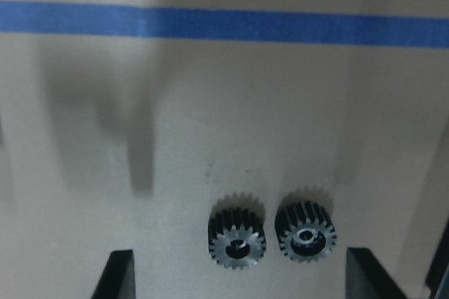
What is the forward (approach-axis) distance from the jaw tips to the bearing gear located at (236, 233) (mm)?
11mm.
